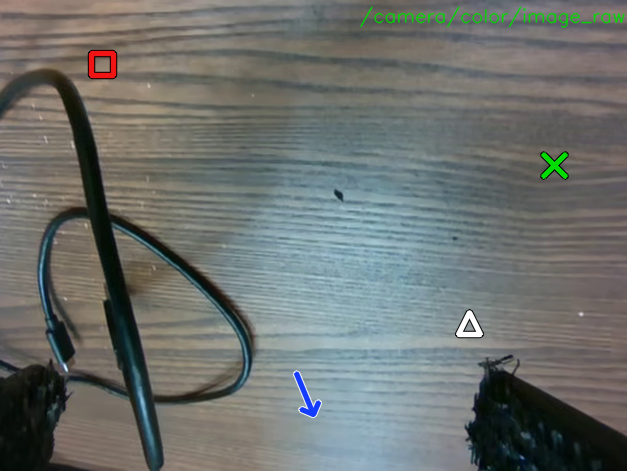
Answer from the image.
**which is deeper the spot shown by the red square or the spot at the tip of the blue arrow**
spot at the tip of the blue arrow

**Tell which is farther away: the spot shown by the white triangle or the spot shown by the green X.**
spot shown by the white triangle

